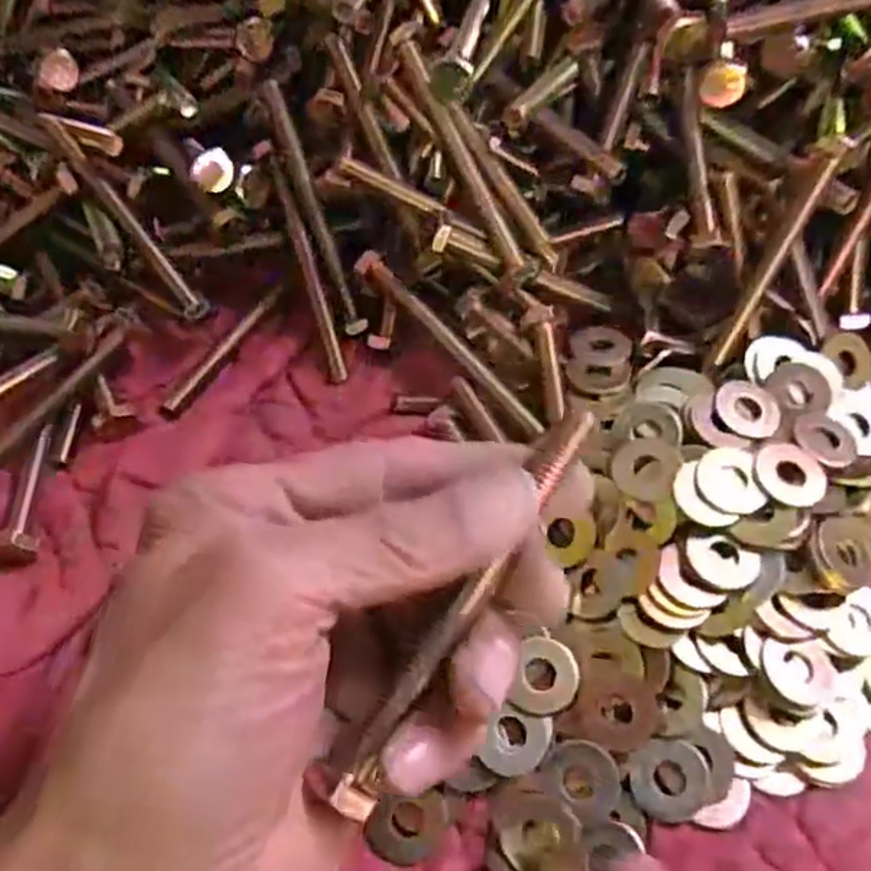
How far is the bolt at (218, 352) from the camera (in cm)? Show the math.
Edge pixels: (283, 285), (164, 415)
True span ≈ 7.6 cm
Span in pixels = √((283 − 164)² + (415 − 285)²) = 176 px
Focal length ≈ 820 px
Depth = focal length × true span ÷ span in pixels = 820 × 7.6 ÷ 176 = 35.4 cm
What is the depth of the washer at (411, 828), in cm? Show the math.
Edge pixels: (364, 828), (447, 828)
True span ≈ 2.6 cm
Span in pixels = 447 − 364 = 83 px
Depth = focal length × true span ÷ span in pixels = 820 × 2.6 ÷ 83 = 25.7 cm
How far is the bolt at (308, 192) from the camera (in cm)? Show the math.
Edge pixels: (264, 80), (358, 333)
True span ≈ 11.2 cm
Span in pixels = √((358 − 264)² + (333 − 80)²) = 270 px
Depth = focal length × true span ÷ span in pixels = 820 × 11.2 ÷ 270 = 34.0 cm
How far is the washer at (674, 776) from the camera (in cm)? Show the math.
Edge pixels: (671, 738), (670, 824)
True span ≈ 2.7 cm
Span in pixels = √((671 − 670)² + (824 − 738)²) = 86 px
Depth = focal length × true span ÷ span in pixels = 820 × 2.7 ÷ 86 = 25.7 cm
